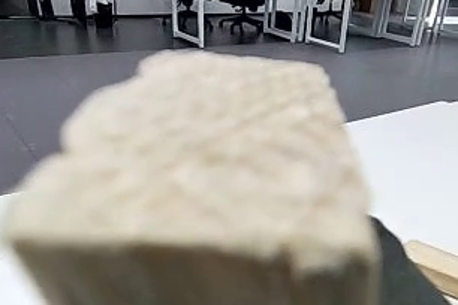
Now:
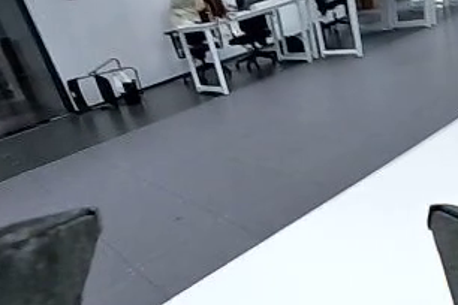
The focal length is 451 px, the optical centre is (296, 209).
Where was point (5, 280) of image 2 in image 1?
on the gripper
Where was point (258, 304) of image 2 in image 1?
hidden
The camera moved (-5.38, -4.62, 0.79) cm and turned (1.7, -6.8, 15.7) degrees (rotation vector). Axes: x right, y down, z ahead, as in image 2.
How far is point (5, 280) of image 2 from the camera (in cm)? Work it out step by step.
Match in image 1: it moves with the camera, so can't triangulate
Depth by eye ≈ 6.5 cm
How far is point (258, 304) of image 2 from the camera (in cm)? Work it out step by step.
Match in image 1: hidden, so can't triangulate
Depth by eye ≈ 47.0 cm
